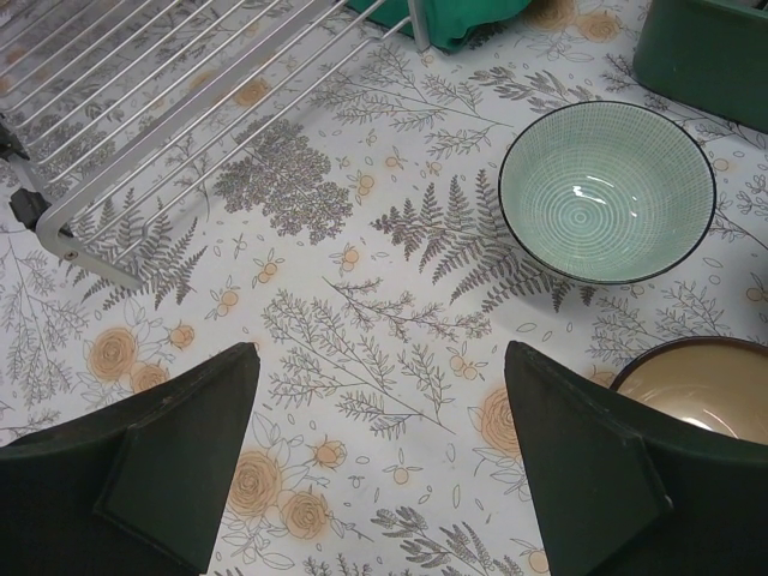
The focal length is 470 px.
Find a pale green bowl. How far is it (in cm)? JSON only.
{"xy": [606, 193], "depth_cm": 29.7}
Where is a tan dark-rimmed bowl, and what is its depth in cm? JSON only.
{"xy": [696, 389], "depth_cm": 24.4}
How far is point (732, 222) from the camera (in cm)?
29.4
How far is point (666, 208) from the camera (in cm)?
26.9
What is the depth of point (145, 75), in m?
0.428
